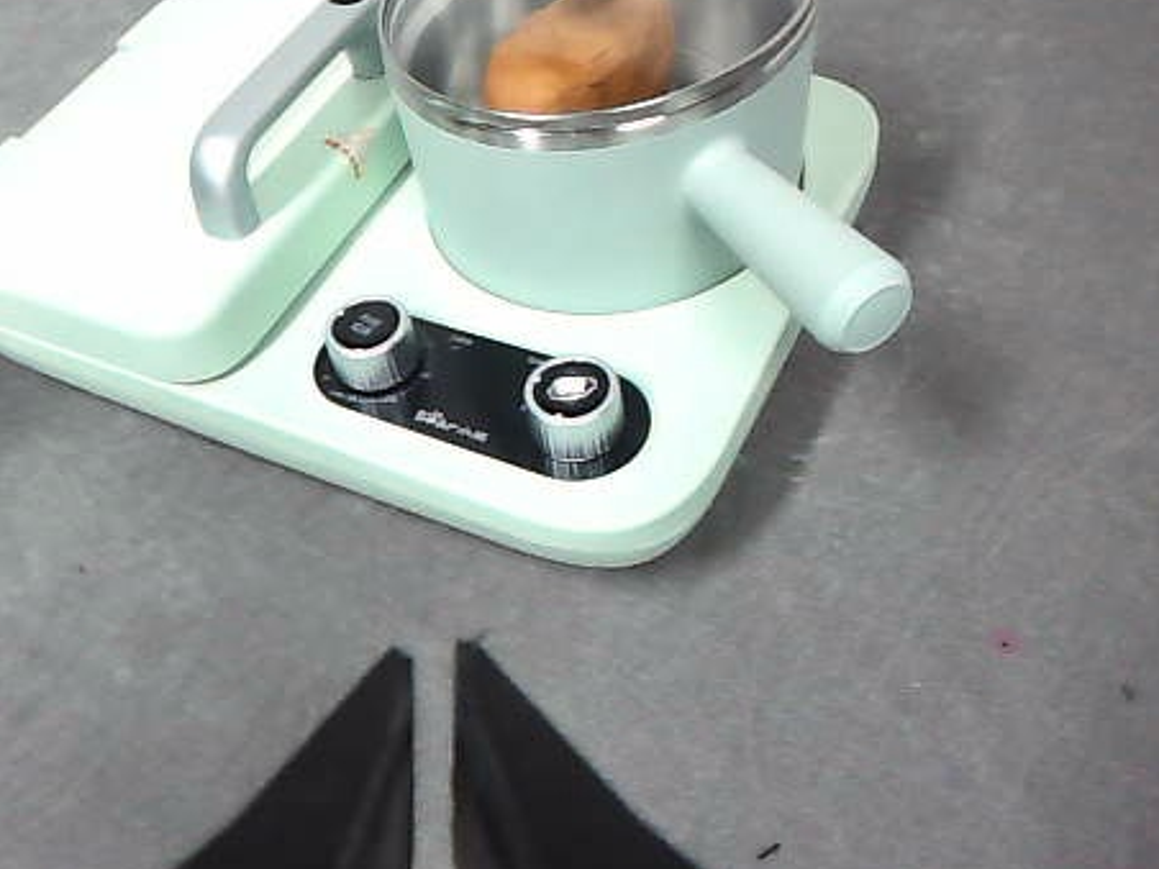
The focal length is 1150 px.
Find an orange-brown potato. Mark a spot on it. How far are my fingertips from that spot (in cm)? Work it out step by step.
Where the fingertips would meet: at (437, 686), depth ≈ 12.3 cm
Orange-brown potato: at (598, 52), depth ≈ 40.9 cm
Ahead = object depth - fingertip depth = 40.9 - 12.3 = 28.6 cm
Right of the fingertips ≈ 5.9 cm
Down from the fingertips ≈ -15.6 cm
Distance = sqrt(ahead^2 + right^2 + down^2) = sqrt(28.6^2 + 5.9^2 + (-15.6)^2) = 33.1 cm
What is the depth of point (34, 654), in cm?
45.7
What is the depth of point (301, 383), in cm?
44.5
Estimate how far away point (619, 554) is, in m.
0.389
